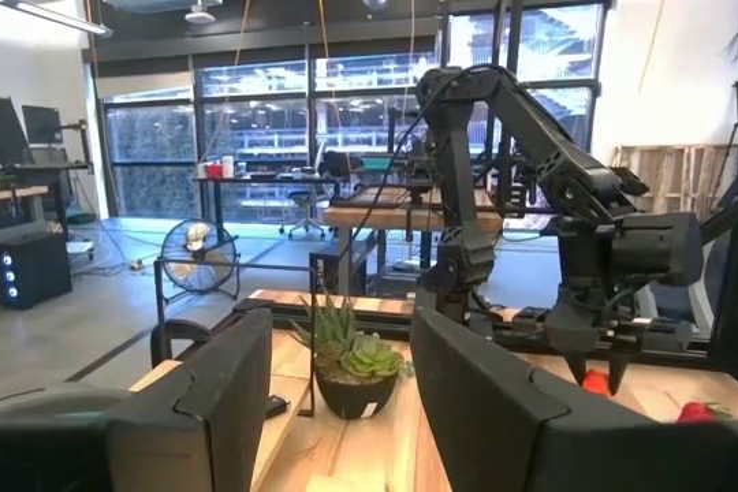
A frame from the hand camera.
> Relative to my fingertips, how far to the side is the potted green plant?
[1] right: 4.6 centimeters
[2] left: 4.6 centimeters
[1]
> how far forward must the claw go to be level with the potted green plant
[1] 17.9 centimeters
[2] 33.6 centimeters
[2]
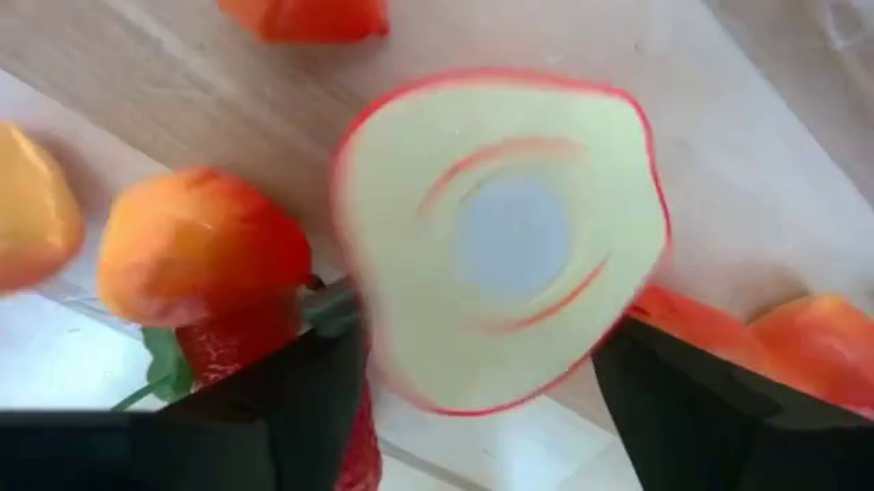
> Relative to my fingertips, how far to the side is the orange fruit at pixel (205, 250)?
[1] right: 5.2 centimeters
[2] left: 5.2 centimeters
[2]
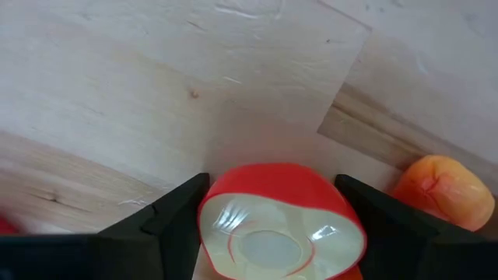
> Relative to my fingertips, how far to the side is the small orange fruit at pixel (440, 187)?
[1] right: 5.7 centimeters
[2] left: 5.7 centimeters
[1]
